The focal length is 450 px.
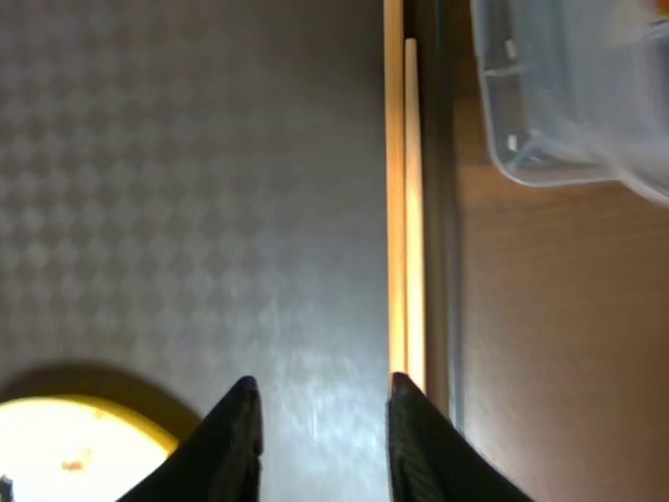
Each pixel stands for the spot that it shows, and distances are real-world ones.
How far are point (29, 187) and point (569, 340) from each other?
0.859 ft

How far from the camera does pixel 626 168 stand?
179 mm

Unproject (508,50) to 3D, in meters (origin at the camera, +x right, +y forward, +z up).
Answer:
(0.066, 0.175, 0.077)

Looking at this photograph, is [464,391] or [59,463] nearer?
[464,391]

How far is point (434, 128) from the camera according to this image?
18.7 cm

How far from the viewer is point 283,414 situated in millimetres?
215

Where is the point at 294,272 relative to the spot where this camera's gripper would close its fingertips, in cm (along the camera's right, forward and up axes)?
(-1.4, 10.9, 2.5)

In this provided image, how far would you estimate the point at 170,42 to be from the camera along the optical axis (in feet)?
0.650

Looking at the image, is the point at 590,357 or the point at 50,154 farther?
the point at 50,154

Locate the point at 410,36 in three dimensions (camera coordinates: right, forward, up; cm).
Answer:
(3.0, 18.2, 8.6)

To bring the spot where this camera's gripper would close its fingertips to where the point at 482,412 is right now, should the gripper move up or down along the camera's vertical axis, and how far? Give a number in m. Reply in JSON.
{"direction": "down", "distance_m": 0.037}

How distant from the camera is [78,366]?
229 millimetres

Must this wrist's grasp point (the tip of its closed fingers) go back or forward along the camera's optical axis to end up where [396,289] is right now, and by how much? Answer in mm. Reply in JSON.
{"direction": "forward", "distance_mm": 103}

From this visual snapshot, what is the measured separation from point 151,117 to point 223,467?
0.182 m

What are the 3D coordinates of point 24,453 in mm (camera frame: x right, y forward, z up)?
(-169, 237, -110)

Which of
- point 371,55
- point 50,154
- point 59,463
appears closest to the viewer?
point 371,55

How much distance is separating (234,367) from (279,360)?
0.023 meters

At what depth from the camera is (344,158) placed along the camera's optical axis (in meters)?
0.194

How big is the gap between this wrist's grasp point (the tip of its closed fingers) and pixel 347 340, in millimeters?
111

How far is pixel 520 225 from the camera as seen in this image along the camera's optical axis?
0.620 ft

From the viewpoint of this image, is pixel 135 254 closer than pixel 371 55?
No

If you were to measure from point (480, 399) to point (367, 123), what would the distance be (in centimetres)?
12.9

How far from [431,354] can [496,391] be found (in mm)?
32

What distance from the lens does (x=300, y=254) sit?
20.3 cm

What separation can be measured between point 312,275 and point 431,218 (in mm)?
57

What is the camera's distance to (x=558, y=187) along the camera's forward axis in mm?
184

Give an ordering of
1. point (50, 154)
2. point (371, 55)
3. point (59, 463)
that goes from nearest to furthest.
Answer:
point (371, 55), point (50, 154), point (59, 463)
